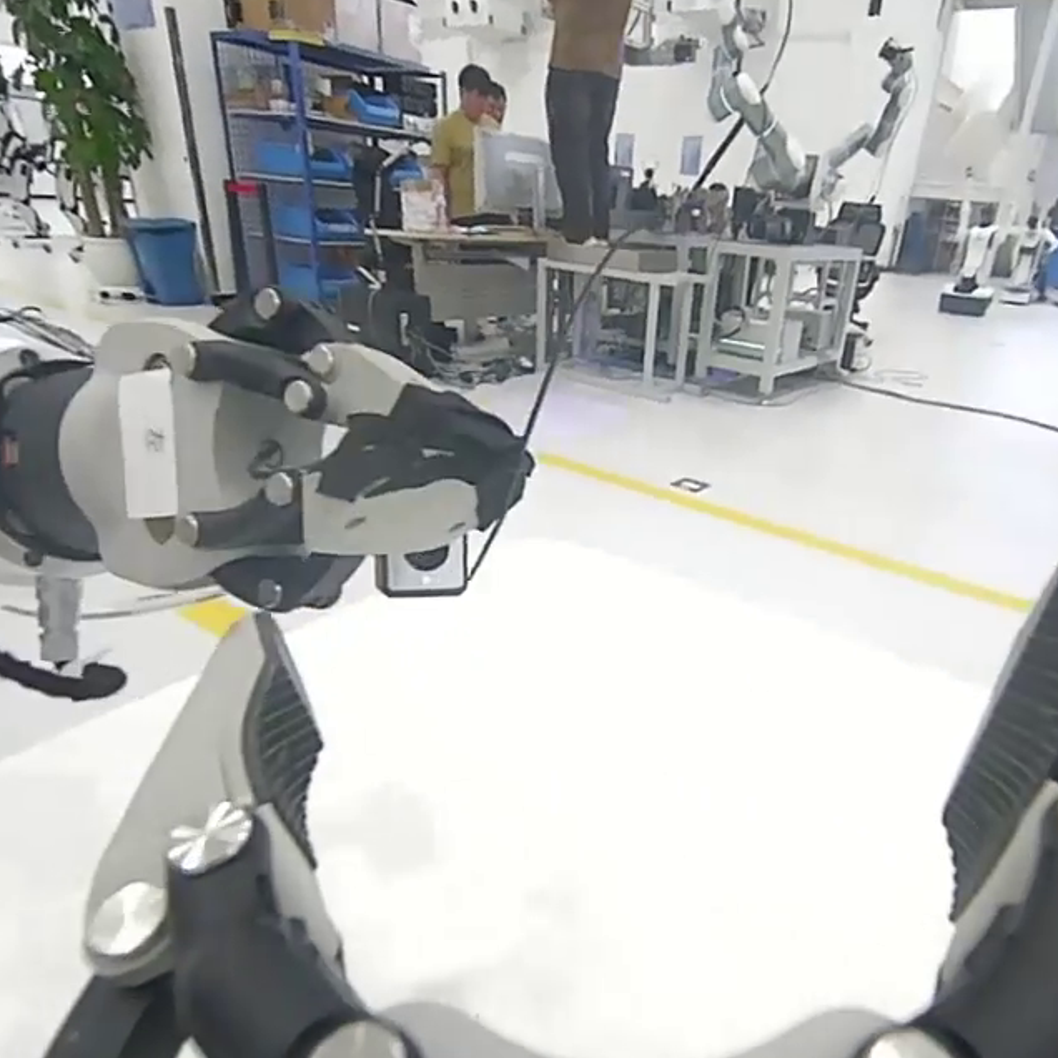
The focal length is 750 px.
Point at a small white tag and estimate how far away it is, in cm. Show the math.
Position in the image: (145, 398)
Edges: (143, 372), (153, 518)
Size in pixels = √((153 − 143)² + (518 − 372)²) = 146 px
Real size ≈ 3.8 cm
Distance from the camera = focal length × real size ÷ size in pixels = 750 × 3.8 ÷ 146 = 19.5 cm
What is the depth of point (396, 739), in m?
0.46
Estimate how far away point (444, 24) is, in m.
5.95
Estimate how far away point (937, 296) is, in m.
6.21
